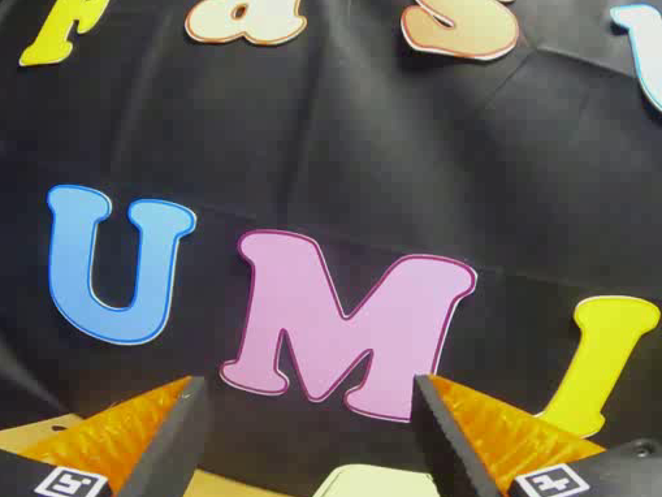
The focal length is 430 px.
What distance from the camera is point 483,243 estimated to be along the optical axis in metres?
0.546

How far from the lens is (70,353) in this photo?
0.670 metres

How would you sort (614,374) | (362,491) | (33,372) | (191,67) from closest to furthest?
(362,491) < (614,374) < (191,67) < (33,372)

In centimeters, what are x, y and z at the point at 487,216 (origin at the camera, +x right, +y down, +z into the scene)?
(21.5, -4.6, 54.5)

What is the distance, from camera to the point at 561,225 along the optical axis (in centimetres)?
52.3

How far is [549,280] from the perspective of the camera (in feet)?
1.729

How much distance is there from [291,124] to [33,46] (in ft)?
2.042

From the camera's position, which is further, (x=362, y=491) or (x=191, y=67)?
(x=191, y=67)

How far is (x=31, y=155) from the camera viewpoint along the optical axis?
606 millimetres

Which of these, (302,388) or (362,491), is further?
(302,388)

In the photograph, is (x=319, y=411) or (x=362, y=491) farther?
(x=319, y=411)

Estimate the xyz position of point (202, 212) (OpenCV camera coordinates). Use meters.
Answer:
(-0.193, -0.059, 0.606)

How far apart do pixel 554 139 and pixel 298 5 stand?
48.7 centimetres

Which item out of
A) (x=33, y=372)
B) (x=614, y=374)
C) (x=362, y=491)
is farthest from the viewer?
(x=33, y=372)

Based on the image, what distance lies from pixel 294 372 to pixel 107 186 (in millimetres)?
450

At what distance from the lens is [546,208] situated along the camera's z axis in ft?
1.731

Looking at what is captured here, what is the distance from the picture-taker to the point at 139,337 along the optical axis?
2.071 feet

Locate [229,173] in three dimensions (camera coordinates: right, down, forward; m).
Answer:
(-0.151, -0.125, 0.602)

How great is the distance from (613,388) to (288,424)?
520 mm

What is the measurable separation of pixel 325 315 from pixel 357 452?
271 millimetres

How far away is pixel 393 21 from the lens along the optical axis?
0.574 metres

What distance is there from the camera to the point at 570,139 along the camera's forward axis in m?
0.519

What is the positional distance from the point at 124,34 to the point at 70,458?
0.793 metres
